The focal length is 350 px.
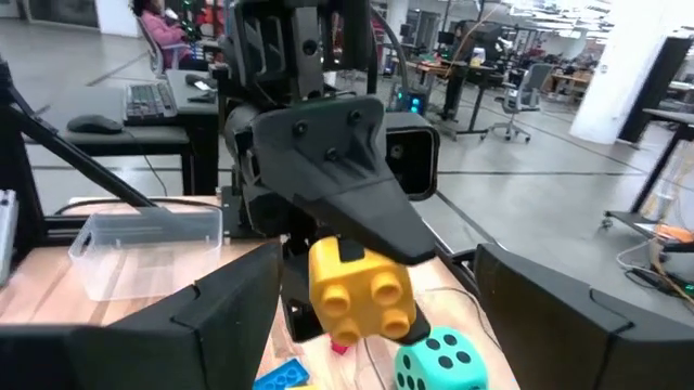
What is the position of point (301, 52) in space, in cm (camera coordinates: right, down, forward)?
(-1.9, -6.0, 14.7)

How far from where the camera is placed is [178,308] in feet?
0.211

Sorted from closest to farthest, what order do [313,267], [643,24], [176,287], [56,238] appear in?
1. [313,267]
2. [176,287]
3. [56,238]
4. [643,24]

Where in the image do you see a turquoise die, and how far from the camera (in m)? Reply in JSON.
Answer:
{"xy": [442, 360], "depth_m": 0.395}

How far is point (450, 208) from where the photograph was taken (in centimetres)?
294.0

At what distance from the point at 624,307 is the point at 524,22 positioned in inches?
258.84

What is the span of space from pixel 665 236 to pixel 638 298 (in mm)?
814

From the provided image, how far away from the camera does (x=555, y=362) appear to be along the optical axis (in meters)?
0.071

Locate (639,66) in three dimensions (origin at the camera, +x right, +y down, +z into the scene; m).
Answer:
(3.771, -1.681, 4.515)

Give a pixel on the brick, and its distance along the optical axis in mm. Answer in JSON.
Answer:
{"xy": [358, 284], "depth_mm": 109}

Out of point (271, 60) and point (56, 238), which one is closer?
point (271, 60)

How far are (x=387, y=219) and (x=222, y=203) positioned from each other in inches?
27.71

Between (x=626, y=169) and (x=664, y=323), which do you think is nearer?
(x=664, y=323)

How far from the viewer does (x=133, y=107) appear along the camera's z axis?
1.031 meters

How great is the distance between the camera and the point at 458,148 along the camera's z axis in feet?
14.827

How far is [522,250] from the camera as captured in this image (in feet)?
8.159

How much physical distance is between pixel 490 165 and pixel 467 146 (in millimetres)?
605

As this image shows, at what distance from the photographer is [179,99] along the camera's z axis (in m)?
1.019

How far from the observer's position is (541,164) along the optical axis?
442.7cm
